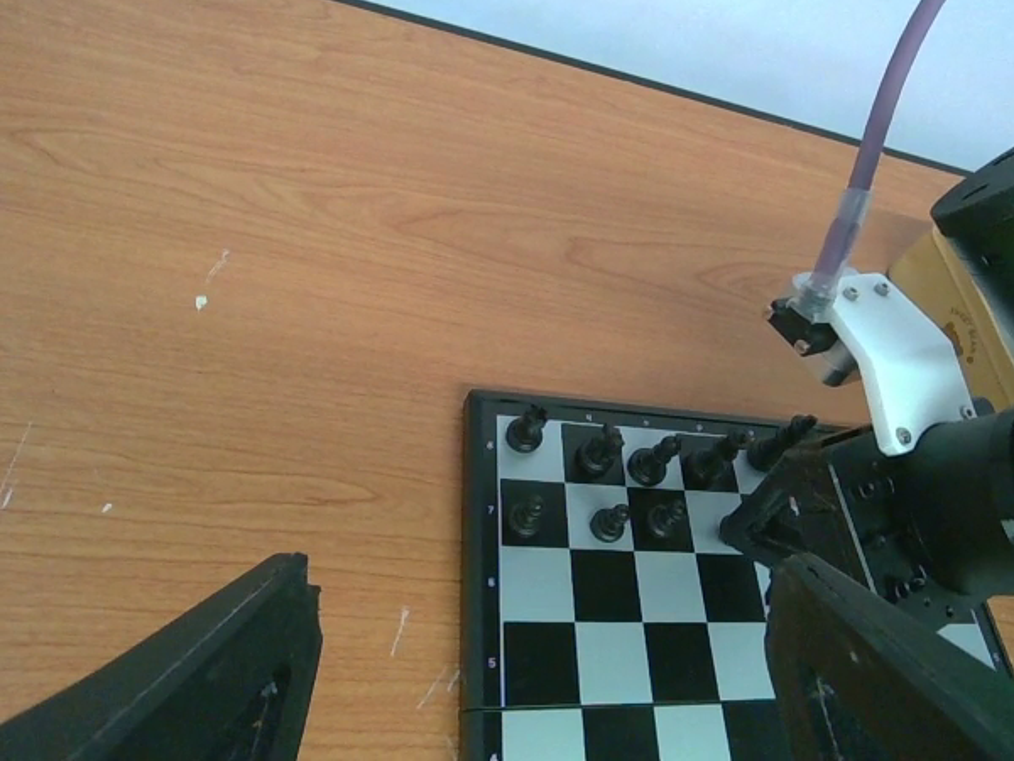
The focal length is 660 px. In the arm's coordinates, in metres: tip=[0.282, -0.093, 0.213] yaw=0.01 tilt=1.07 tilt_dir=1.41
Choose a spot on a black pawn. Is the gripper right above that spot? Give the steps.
Black pawn: pixel (648, 465)
Going straight down, the gripper lands at: (389, 730)
Error right in the image ≈ 0.105 m
Error up in the image ≈ 0.114 m
Image right, in the arm's axes = (cos(yaw), sin(yaw)) = (cos(0.01), sin(0.01)) = (1.000, 0.010)
Image up, in the arm's axes = (-sin(yaw), cos(yaw)) = (-0.010, 1.000)
Move = error right × image right + error up × image up = 0.105 × (1.000, 0.010) + 0.114 × (-0.010, 1.000) = (0.104, 0.115) m
New position = tip + move = (0.282, -0.093) + (0.104, 0.115) = (0.386, 0.022) m
Length of the move = √(0.104² + 0.115²) = 0.155 m
Lined up (within 0.02 m)? 0.155 ≥ 0.02, so no
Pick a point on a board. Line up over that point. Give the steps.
Board: pixel (617, 650)
Going straight down, the gripper lands at: (389, 730)
Error right in the image ≈ 0.089 m
Error up in the image ≈ 0.032 m
Image right, in the arm's axes = (cos(yaw), sin(yaw)) = (cos(0.01), sin(0.01)) = (1.000, 0.010)
Image up, in the arm's axes = (-sin(yaw), cos(yaw)) = (-0.010, 1.000)
Move = error right × image right + error up × image up = 0.089 × (1.000, 0.010) + 0.032 × (-0.010, 1.000) = (0.089, 0.033) m
New position = tip + move = (0.282, -0.093) + (0.089, 0.033) = (0.371, -0.060) m
Length of the move = √(0.089² + 0.033²) = 0.095 m
Already lined up (within 0.02 m)? 0.095 ≥ 0.02, so no
